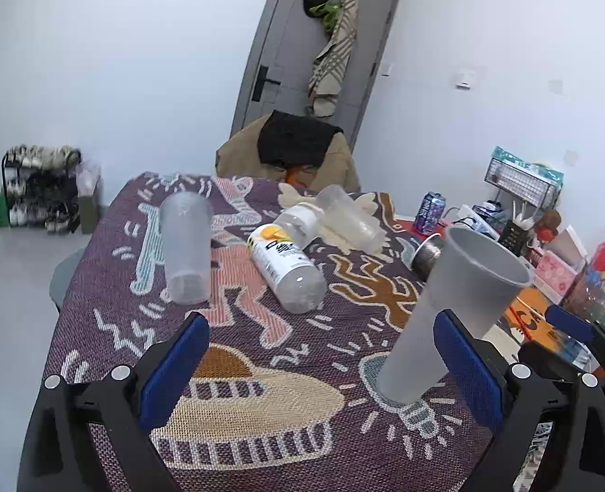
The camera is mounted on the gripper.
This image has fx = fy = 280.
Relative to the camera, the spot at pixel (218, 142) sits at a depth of 1.676 m.
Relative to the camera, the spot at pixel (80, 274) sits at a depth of 0.266 m.
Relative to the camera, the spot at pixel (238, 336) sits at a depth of 0.299 m.
